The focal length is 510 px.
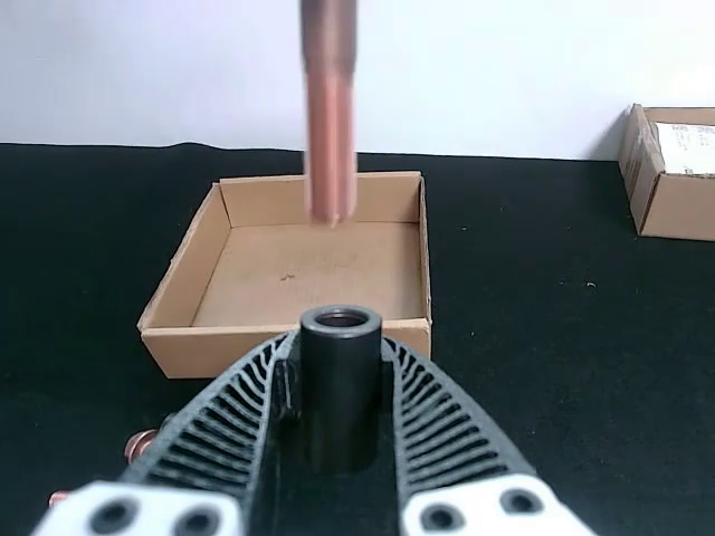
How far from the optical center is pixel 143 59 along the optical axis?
44.6 cm

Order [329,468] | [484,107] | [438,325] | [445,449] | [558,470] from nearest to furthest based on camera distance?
[445,449], [329,468], [558,470], [438,325], [484,107]

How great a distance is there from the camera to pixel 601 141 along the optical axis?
0.412 meters

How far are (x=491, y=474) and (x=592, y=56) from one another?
1.239 ft

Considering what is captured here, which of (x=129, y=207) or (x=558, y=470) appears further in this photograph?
(x=129, y=207)

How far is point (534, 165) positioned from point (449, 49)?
0.400 ft

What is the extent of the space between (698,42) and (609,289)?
0.192 metres

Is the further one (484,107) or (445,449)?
(484,107)

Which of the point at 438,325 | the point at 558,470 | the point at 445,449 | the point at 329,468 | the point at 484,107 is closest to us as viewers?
the point at 445,449

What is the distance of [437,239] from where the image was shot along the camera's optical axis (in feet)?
1.258

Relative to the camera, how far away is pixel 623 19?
1.171 feet

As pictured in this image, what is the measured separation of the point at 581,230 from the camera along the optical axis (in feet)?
1.218

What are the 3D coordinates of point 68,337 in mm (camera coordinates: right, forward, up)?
(-193, 346, -53)

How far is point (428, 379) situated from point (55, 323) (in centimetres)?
33.3

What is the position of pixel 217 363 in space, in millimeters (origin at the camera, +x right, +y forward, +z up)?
(-79, 297, -61)

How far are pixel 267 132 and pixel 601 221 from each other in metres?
0.292

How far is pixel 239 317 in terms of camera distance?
1.101 ft

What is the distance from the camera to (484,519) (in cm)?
7.3

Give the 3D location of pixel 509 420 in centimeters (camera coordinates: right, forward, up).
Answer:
(8.2, 26.6, -8.4)

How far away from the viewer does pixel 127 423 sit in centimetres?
29.2

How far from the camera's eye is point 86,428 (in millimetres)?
294

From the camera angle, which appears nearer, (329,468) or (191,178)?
(329,468)

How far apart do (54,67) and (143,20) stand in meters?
0.111
